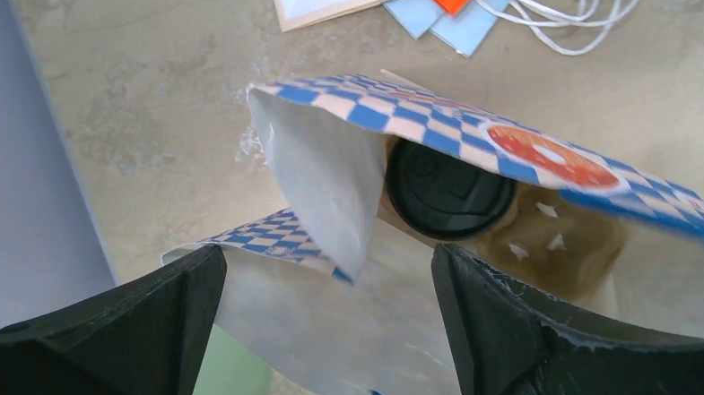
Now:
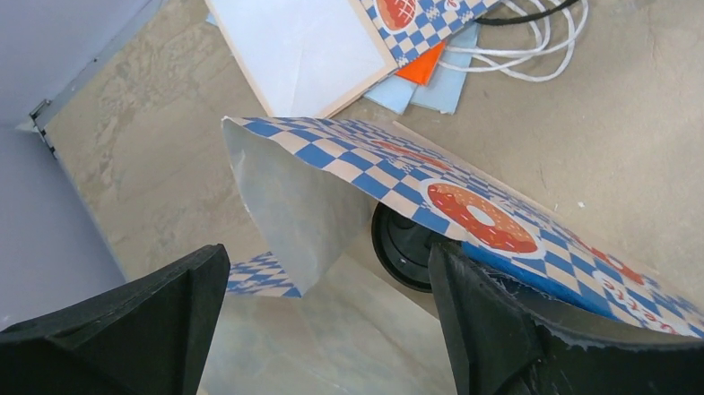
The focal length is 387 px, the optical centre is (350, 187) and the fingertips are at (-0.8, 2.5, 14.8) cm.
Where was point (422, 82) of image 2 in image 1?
[451, 11]
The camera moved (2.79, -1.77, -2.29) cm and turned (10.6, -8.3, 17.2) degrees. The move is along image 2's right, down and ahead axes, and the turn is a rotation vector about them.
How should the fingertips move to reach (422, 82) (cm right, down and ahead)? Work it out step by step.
In image 1: (451, 11)
Lens distortion: small
Without the rotation = (451, 11) rotated by (-10.6, 8.3, -17.2) degrees = (458, 57)
Parallax in x = 458 - 422 = 36 px
Pixels from centre = 458 - 350 = 108 px
Depth = (focal length × move right - pixels from centre × move ahead) / parallax = (387 × 2.79 - 108 × (-2.29)) / 36 = (1079.73 - (-247.32)) / 36 = 1327.05 / 36 = 36.9 cm
Right of the camera = (x - centre x) × depth / focal length = (422 - 350) × 36.9 / 387 = 6.9 cm
Down from the camera = (y - centre y) × depth / focal length = (82 - 187) × 36.9 / 387 = -10.0 cm
From the fingertips = (right, down, depth) - fingertips = (6.9, -10.0, 36.9) - (-0.8, 2.5, 14.8) = (7.7, -12.5, 22.1) cm
Is that point where the fingertips would close? no
